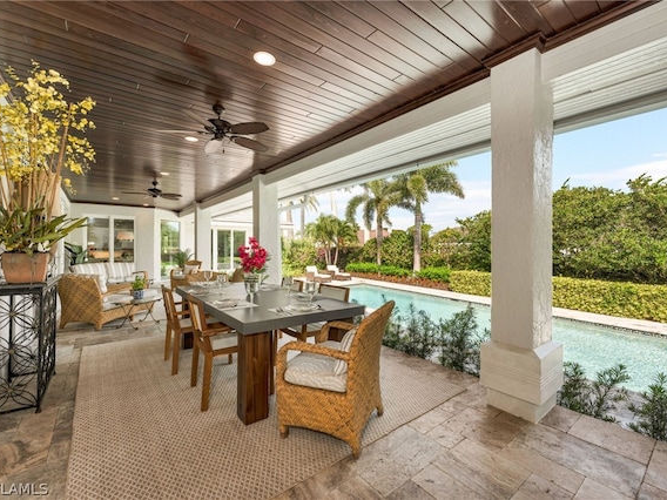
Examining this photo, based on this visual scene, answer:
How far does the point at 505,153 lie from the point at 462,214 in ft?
32.9

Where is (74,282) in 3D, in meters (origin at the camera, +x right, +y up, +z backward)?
(-3.84, -0.48, -4.61)

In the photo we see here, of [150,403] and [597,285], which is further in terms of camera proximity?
[597,285]

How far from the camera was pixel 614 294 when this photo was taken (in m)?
6.31

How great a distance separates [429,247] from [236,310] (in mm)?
11406

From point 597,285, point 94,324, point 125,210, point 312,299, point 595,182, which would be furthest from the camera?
point 125,210

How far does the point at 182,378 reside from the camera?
302cm

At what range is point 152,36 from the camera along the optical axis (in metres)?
2.16

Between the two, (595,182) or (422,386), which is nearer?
(422,386)

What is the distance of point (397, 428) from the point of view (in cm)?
214

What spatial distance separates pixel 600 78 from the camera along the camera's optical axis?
2.34 m

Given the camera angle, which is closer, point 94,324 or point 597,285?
point 94,324

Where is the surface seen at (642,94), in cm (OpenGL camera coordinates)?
(273, 137, -261)

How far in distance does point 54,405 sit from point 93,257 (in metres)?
9.50

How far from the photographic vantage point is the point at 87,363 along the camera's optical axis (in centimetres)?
345

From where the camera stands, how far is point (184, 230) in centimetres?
1247

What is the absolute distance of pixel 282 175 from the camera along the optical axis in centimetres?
540

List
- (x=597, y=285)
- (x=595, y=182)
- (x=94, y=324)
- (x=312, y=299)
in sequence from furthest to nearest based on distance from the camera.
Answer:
1. (x=595, y=182)
2. (x=597, y=285)
3. (x=94, y=324)
4. (x=312, y=299)

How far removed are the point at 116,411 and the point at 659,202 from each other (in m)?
10.3

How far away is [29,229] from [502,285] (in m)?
3.57

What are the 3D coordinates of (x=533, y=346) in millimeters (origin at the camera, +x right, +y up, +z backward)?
(1468, -709, -2186)

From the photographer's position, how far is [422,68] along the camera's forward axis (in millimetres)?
2571

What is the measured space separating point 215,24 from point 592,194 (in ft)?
31.4
